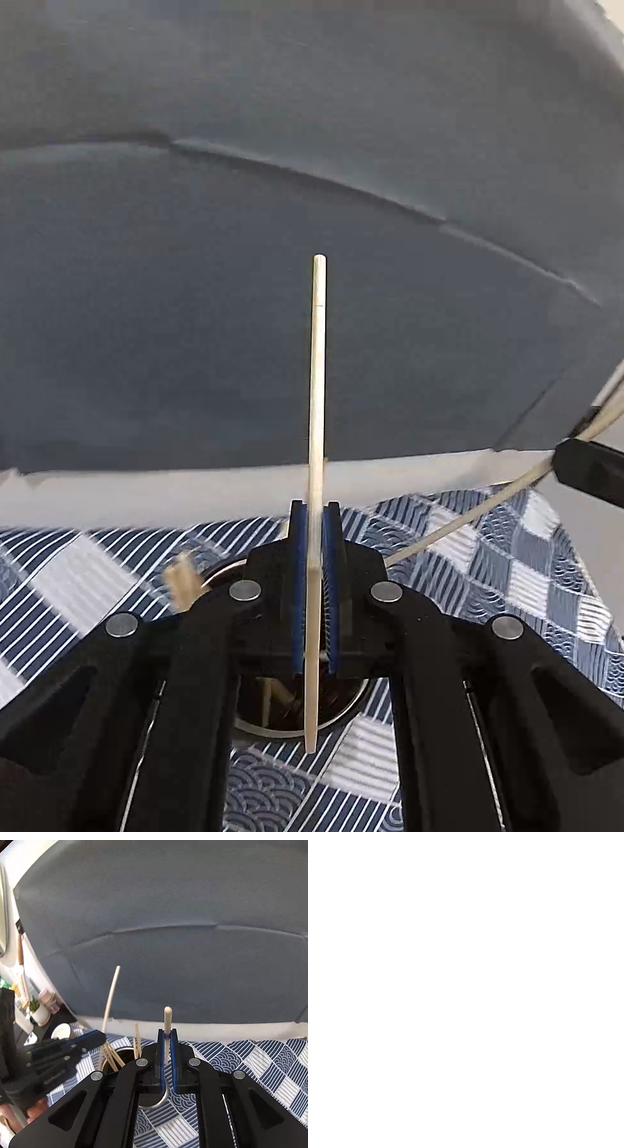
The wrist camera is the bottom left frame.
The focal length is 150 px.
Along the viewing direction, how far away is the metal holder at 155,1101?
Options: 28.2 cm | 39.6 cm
28.2 cm

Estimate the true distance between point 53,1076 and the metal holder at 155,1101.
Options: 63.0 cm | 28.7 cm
28.7 cm

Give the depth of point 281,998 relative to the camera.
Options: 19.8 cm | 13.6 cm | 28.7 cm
28.7 cm

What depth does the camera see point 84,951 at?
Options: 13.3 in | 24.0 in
13.3 in

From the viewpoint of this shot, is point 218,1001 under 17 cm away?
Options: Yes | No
No

